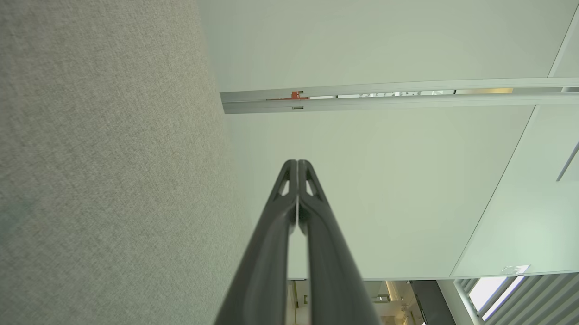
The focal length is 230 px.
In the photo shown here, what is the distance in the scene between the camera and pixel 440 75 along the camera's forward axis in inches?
24.42

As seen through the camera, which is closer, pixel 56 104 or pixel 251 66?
pixel 56 104

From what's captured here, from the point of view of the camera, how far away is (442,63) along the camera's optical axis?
603 mm

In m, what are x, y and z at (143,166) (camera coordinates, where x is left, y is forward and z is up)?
(0.126, 0.193, -0.003)

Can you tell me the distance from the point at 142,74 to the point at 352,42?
56.0 cm

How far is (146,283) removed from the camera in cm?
19.7

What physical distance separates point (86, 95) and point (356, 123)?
0.67 m

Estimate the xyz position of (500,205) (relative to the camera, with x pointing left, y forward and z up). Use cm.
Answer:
(-81.5, 84.5, -16.5)

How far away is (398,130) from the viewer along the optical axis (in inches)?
28.16

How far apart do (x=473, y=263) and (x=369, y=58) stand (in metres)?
1.09

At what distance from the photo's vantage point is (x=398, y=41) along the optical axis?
1.912ft

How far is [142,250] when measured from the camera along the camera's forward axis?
193 mm

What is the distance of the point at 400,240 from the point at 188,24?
1061mm

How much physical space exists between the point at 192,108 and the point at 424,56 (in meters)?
0.63

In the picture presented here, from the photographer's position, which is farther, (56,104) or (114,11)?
(114,11)

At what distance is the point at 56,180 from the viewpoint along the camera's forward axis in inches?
4.98

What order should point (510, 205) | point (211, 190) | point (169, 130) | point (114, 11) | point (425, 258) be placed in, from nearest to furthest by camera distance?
point (114, 11) < point (169, 130) < point (211, 190) < point (510, 205) < point (425, 258)

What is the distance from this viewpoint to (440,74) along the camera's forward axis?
619 millimetres

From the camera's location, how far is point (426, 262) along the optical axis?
1.03m

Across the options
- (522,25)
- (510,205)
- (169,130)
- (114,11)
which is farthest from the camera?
(510,205)

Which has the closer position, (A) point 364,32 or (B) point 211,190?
(B) point 211,190

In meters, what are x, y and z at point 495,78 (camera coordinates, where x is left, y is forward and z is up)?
(-0.589, 0.612, 0.239)

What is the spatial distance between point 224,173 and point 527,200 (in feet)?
3.69
